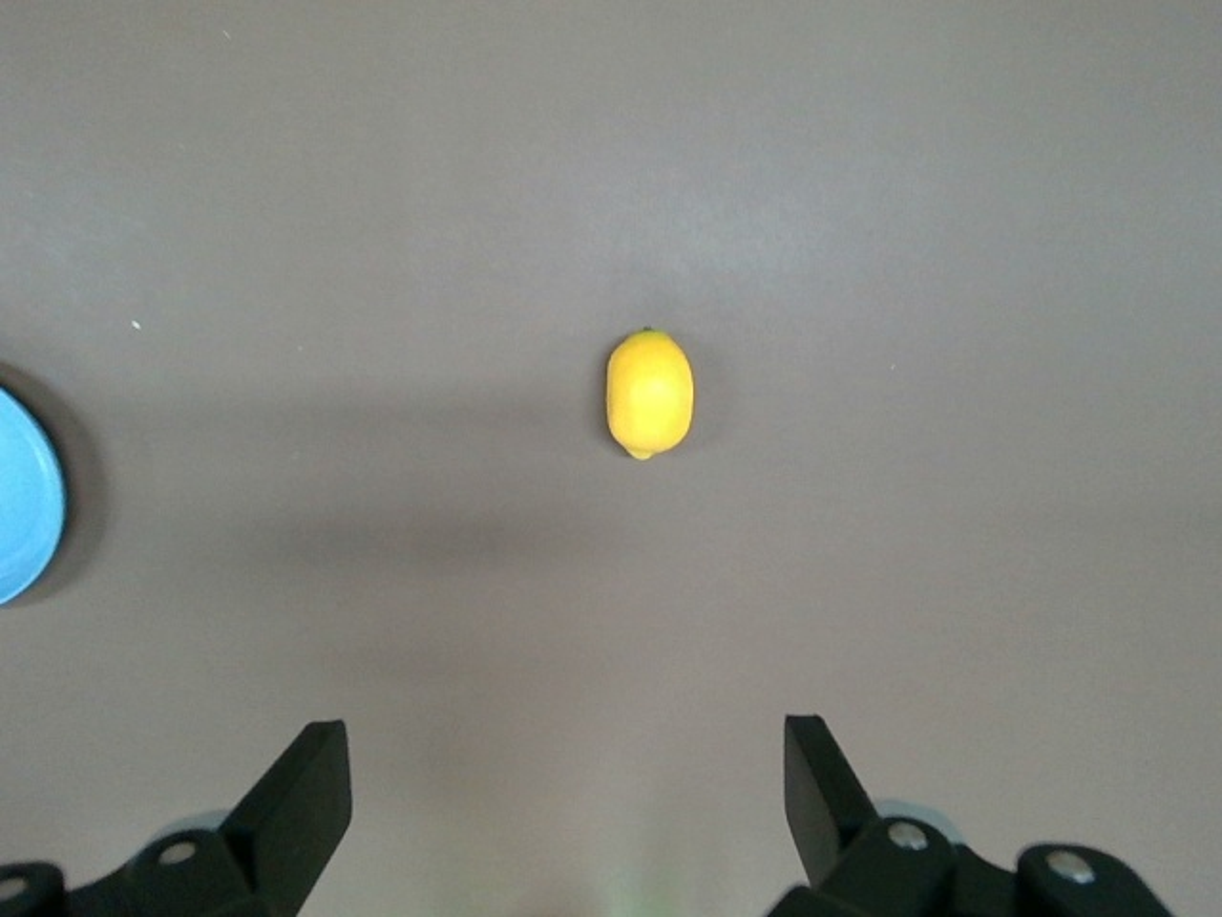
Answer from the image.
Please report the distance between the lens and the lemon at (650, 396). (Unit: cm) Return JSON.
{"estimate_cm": 50.1}

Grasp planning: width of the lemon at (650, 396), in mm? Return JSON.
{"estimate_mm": 62}

